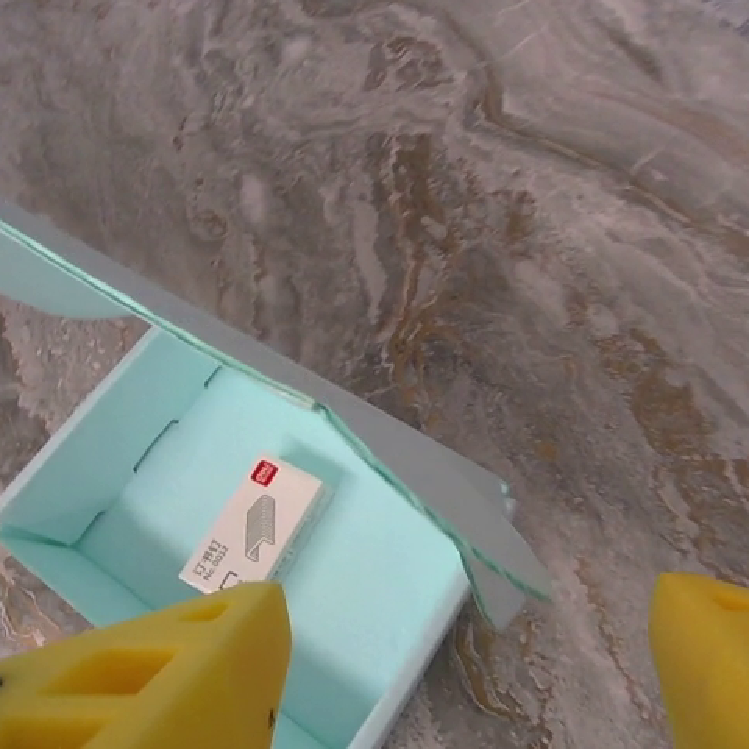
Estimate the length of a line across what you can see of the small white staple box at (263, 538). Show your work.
Physical size ≈ 3.2 cm
Edges: (221, 510), (293, 558)
Apparent size = sqrt((293 - 221)^2 + (558 - 510)^2) = 87 px
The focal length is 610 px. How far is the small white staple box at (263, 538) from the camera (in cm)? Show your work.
Distance from the camera = focal length * physical size / apparent size = 610 * 3.2 / 87 = 22.4 cm
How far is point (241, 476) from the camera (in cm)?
25.0
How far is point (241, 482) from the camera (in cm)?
23.3
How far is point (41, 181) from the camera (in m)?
0.330
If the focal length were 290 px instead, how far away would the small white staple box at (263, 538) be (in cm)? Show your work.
Distance from the camera = focal length * physical size / apparent size = 290 * 3.2 / 87 = 10.7 cm
